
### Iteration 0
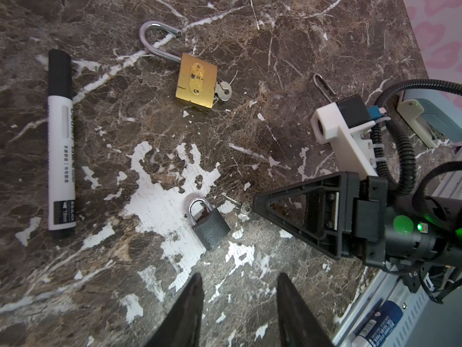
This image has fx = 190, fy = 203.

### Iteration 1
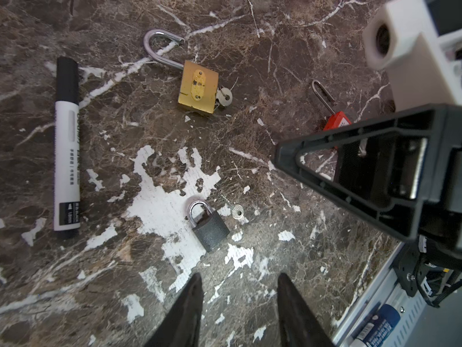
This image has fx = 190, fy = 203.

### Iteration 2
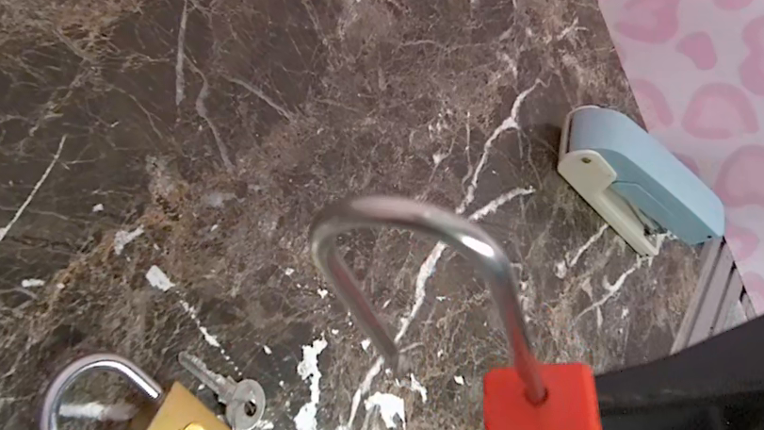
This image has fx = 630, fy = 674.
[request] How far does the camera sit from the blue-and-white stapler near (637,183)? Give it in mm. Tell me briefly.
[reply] Roughly 456 millimetres from the viewpoint.
